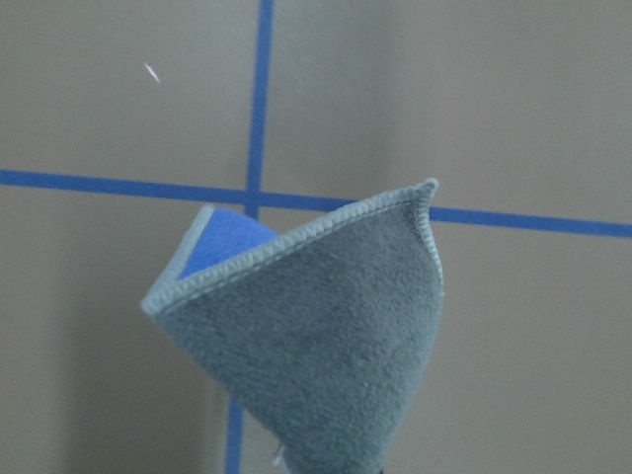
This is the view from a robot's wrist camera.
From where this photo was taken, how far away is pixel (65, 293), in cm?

~29.7 centimetres.

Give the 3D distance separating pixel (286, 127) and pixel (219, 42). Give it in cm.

~7.4 centimetres.

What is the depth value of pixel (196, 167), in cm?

~31.0 centimetres.

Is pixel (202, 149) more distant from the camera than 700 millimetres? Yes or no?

No.

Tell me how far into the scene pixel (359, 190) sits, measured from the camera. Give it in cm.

~31.8 centimetres.

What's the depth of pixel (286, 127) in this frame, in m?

~0.315 metres.

